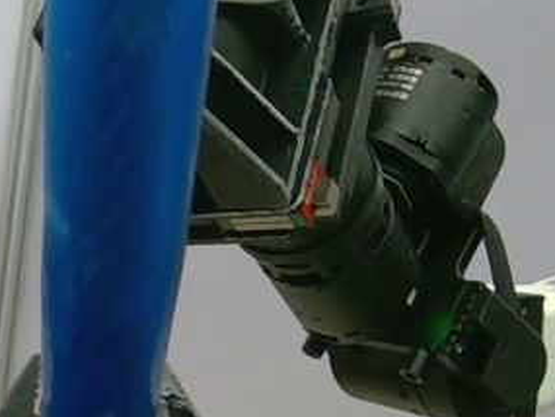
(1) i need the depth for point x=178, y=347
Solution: Looks like 40.3 in.
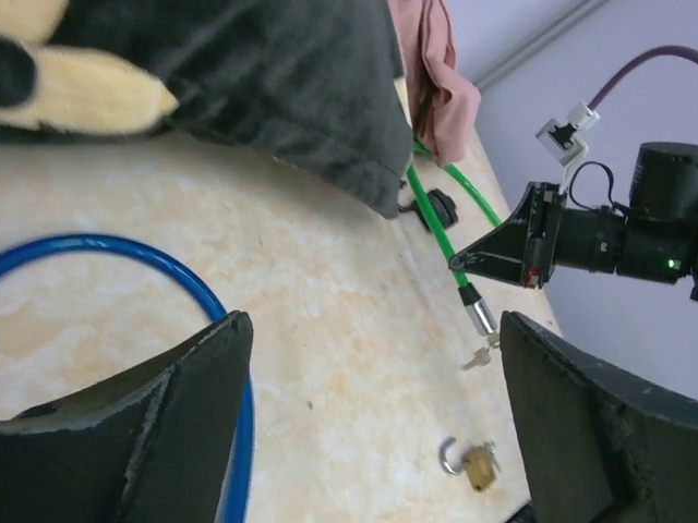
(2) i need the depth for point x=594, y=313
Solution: Looks like 32.9 in.
